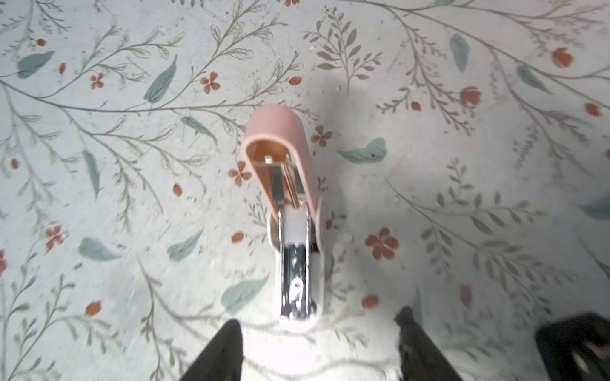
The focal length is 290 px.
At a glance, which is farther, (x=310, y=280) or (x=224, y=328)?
(x=310, y=280)

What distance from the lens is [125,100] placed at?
20.2cm

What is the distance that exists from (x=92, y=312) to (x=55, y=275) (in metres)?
0.036

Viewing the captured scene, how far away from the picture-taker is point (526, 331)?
14.0 cm

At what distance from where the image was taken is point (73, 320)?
191mm

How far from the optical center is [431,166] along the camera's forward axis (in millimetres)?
157

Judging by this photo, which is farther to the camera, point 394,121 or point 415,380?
point 394,121

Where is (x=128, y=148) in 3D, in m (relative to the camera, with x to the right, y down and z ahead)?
(-0.117, -0.027, 0.197)

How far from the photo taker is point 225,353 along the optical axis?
8.2 cm

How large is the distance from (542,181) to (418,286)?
8.4 cm

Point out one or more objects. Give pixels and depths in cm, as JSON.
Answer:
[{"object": "flowered mat", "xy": [104, 109], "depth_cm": 20.5}, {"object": "stapler", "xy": [285, 211], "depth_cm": 14.9}]

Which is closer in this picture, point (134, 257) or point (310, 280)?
point (310, 280)

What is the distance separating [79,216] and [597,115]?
314 mm

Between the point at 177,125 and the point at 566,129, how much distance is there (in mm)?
230

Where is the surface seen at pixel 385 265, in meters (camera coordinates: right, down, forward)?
(0.044, 0.038, 0.156)

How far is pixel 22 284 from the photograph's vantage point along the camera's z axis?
20.1 centimetres

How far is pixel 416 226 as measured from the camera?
0.155 meters

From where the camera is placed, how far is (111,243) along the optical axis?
19.2 cm
